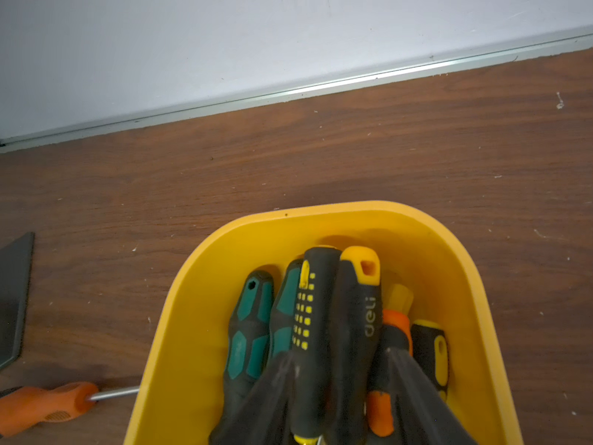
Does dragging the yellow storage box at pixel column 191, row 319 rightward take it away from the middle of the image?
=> No
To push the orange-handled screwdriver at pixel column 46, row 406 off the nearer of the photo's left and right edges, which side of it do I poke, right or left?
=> Right
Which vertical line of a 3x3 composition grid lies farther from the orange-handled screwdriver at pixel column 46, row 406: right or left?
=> Right
